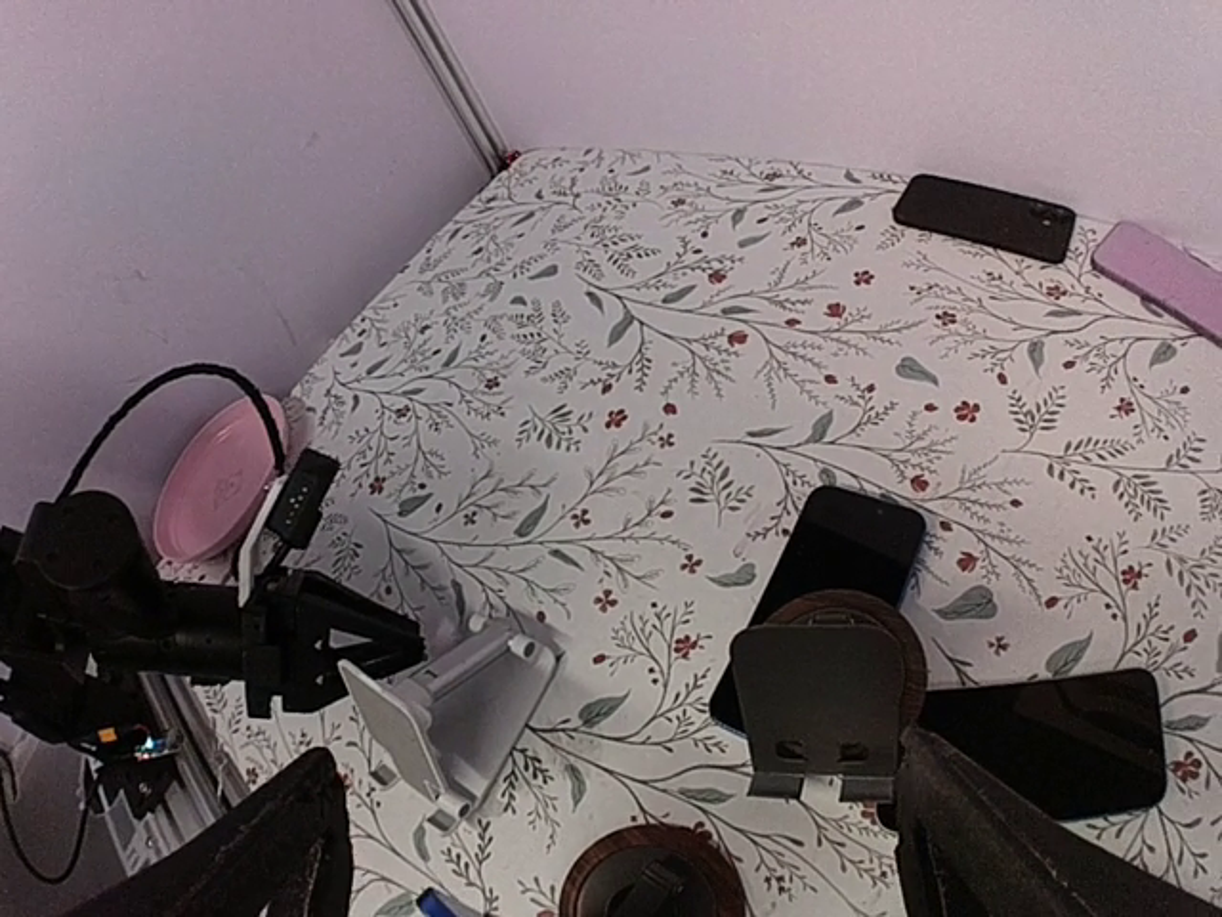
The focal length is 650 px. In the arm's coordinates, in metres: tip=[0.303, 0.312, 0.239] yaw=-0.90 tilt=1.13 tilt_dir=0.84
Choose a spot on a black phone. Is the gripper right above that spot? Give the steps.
Black phone: pixel (1072, 744)
Where the gripper would land: (788, 840)
Error right in the image: about 0.142 m
Error up in the image: about 0.015 m
Image right, in the arm's axes = (cos(yaw), sin(yaw)) = (cos(-0.90), sin(-0.90)) = (0.622, -0.783)
Image up, in the arm's axes = (-sin(yaw), cos(yaw)) = (0.783, 0.622)
Move = error right * image right + error up * image up = 0.142 * (0.622, -0.783) + 0.015 * (0.783, 0.622) = (0.100, -0.102) m
Goal = tip + move = (0.303, 0.312) + (0.100, -0.102) = (0.403, 0.210) m
Distance to move = sqrt(0.100^2 + (-0.102)^2) = 0.143 m
Lined up (within 0.02 m)? 0.143 >= 0.02, so no
